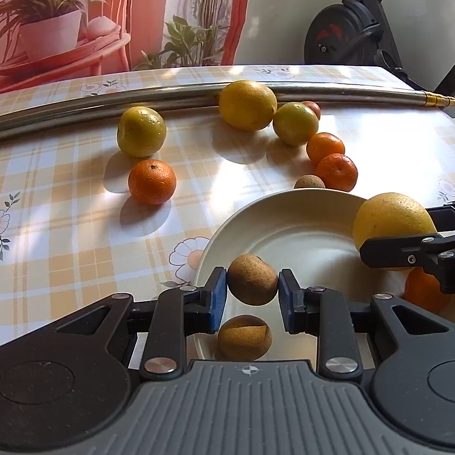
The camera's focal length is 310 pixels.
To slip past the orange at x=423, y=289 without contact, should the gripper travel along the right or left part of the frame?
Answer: left
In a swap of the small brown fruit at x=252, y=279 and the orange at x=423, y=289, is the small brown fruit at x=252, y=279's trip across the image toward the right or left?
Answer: right
